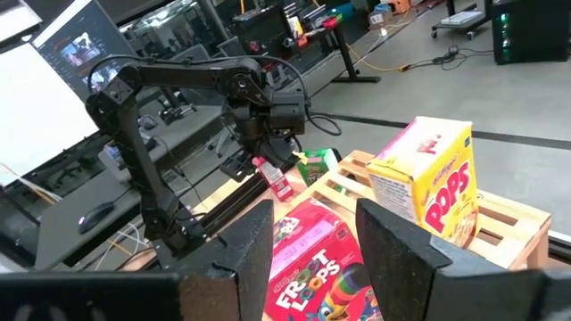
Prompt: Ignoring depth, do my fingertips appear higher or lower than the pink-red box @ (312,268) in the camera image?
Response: Higher

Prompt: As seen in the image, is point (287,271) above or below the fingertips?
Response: Below

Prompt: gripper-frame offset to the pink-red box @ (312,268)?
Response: Right by 0.003 meters; down by 0.073 meters; forward by 0.051 meters

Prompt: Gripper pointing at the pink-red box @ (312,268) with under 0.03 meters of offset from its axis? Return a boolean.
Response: False

